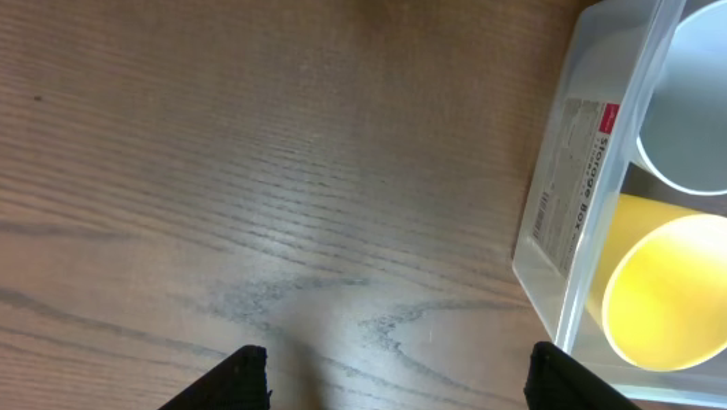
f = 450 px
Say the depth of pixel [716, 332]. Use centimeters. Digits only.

20

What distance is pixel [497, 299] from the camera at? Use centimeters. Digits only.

29

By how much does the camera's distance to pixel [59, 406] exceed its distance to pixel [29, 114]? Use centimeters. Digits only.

6

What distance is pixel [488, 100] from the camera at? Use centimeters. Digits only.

25

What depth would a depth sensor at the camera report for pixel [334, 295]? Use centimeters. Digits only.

29

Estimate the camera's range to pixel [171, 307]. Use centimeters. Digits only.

29

